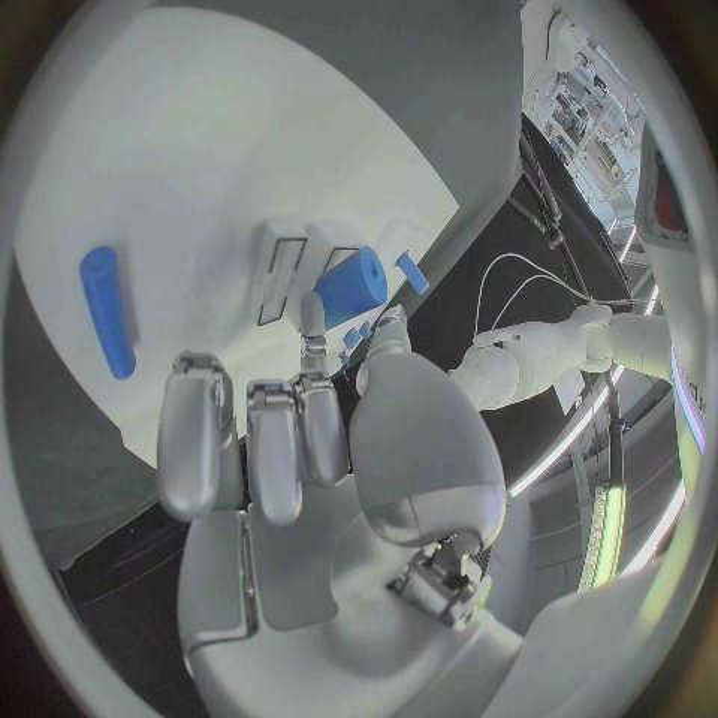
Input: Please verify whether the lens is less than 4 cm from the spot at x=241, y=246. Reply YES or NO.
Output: NO
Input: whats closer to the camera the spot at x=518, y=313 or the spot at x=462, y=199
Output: spot at x=462, y=199
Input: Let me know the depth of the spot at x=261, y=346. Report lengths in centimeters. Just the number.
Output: 16.2
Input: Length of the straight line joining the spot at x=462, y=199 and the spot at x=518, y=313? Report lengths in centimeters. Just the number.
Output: 54.3
